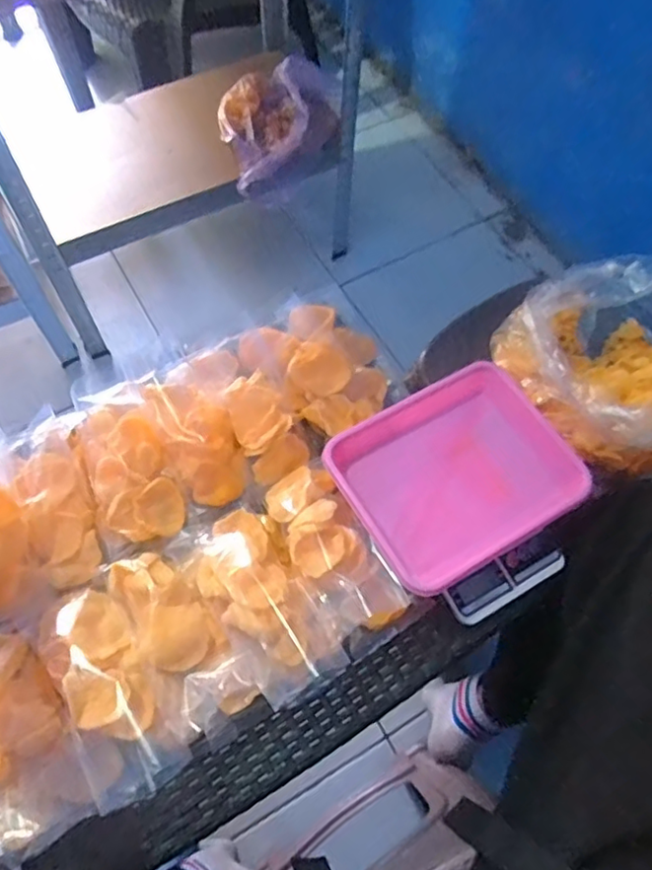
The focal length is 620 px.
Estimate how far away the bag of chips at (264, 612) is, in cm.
57.6
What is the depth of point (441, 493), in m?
0.602
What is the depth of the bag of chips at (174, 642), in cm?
56.8
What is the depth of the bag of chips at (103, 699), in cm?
55.3
